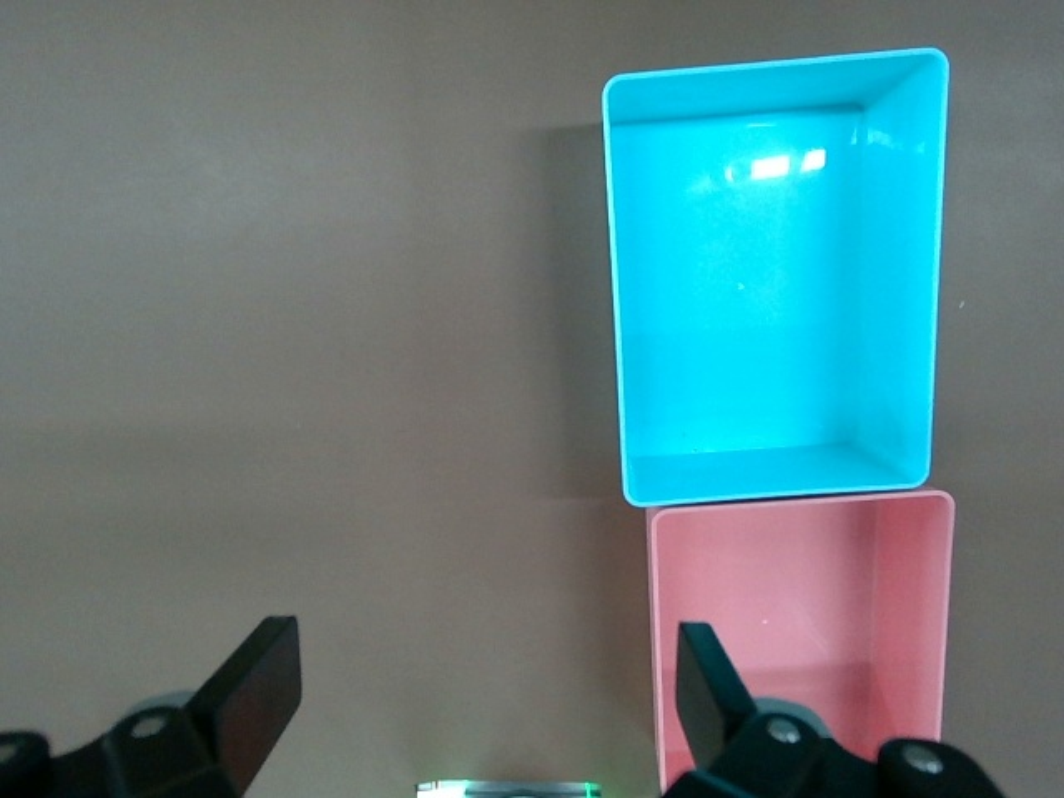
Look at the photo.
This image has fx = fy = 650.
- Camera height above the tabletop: 583mm.
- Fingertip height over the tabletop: 433mm.
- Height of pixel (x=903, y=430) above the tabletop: 73mm.
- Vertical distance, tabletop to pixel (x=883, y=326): 37mm.
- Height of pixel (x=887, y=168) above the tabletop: 38mm.
